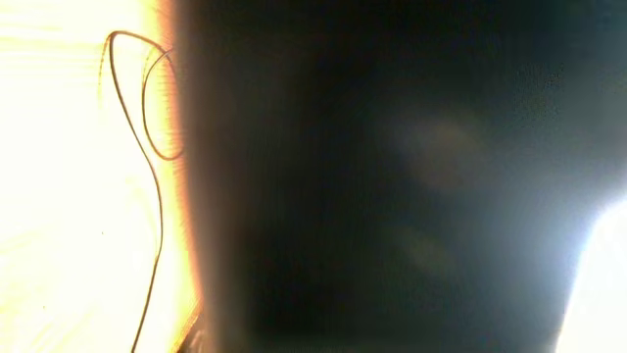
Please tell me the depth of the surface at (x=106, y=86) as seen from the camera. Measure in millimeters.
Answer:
393 mm from the camera.
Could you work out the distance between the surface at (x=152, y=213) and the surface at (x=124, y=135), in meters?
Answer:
It comes to 0.124 m.
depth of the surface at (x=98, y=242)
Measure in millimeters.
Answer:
Depth: 366 mm.
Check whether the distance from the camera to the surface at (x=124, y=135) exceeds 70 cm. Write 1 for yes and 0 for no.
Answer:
0
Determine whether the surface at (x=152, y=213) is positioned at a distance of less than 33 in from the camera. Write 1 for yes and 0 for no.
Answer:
1
